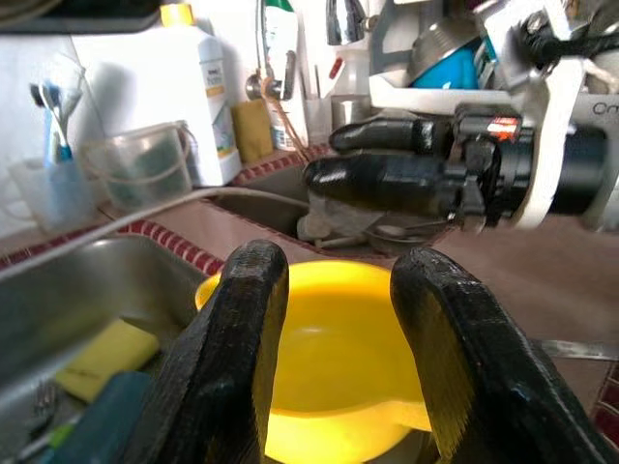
**Give the depth of the yellow bowl at (329, 378) relative to the camera.**
Approx. 205 mm

**Give the depth of the surface at (547, 213) relative to the camera.**
Approx. 183 mm

**Give the depth of the surface at (122, 290) relative to the camera.**
Approx. 469 mm

**Give the depth of the surface at (563, 210) relative to the camera.**
Approx. 181 mm

**Give the depth of the surface at (335, 356) relative to the camera.**
Approx. 217 mm

